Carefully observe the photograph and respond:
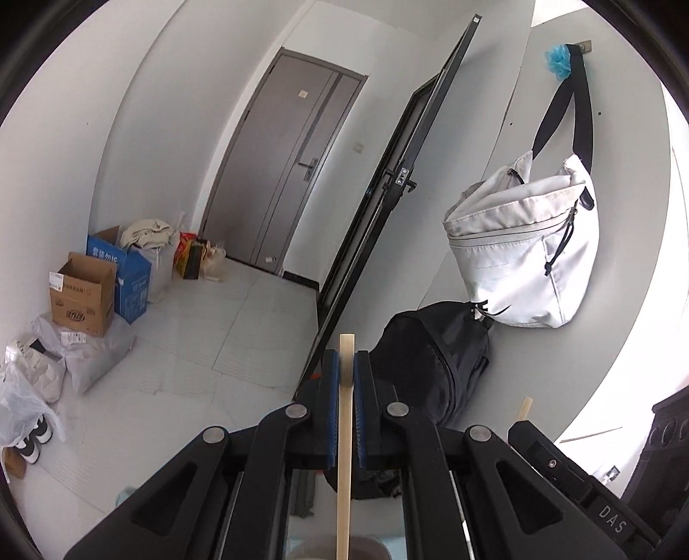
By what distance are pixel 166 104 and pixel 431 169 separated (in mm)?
1350

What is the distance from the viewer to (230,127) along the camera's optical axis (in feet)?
5.924

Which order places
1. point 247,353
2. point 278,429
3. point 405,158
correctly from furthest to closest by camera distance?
point 247,353 > point 405,158 > point 278,429

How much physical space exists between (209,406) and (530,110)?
4.669ft

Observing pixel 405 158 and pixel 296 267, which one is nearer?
pixel 405 158

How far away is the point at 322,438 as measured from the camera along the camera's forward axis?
69 millimetres

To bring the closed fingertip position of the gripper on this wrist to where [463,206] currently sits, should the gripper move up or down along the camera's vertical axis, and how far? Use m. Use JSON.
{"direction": "up", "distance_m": 0.153}

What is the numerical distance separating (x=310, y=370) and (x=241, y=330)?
1.746 ft

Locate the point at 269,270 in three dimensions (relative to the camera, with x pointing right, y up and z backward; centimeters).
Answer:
(-70.2, 22.4, -242.7)

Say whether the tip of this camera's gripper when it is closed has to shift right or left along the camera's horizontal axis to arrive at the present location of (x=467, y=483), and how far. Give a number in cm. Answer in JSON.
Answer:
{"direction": "right", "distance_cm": 3.5}

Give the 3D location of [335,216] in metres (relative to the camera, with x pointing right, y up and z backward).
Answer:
(-0.078, 0.683, -2.283)

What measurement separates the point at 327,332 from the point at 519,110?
0.999m

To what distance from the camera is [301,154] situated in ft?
6.710

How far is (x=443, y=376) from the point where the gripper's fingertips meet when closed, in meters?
0.304

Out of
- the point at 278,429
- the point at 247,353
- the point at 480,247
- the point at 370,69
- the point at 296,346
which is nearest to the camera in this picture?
the point at 278,429

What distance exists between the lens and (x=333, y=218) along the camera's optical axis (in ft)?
7.513

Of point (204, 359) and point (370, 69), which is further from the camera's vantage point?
point (370, 69)

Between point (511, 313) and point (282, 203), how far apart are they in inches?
86.25

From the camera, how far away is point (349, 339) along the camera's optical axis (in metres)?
0.133

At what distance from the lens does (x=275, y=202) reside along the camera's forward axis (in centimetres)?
219.1

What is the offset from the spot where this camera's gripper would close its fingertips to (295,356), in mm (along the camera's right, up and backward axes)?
(-268, -310, -1287)

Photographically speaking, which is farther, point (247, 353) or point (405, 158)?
point (247, 353)

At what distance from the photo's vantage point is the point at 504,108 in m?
0.553

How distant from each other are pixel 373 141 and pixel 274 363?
195.0cm

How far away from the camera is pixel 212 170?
6.332ft

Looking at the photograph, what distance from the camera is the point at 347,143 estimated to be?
2.037 metres

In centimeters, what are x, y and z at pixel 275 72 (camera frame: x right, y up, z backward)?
(-60.7, 197.4, -168.7)
